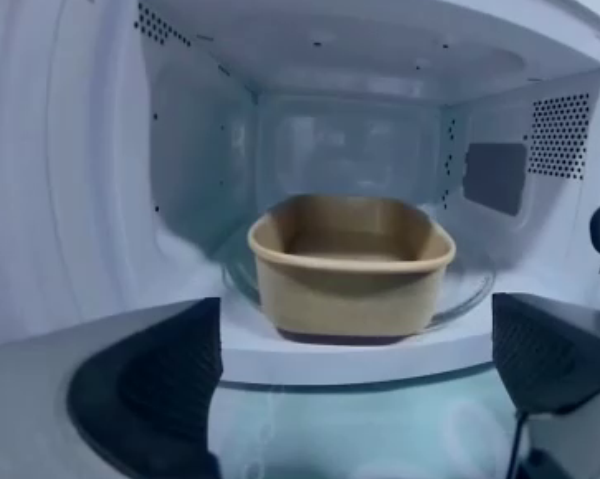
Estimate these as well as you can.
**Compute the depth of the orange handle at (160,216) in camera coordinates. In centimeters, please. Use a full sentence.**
This photo doesn't show any orange handle.

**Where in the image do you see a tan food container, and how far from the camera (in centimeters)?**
(349,266), 11.3 centimetres

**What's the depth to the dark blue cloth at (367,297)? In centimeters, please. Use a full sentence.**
I can't answer that: there isn't a dark blue cloth in the photo.

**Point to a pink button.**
I can't answer that: there isn't a pink button in the photo.

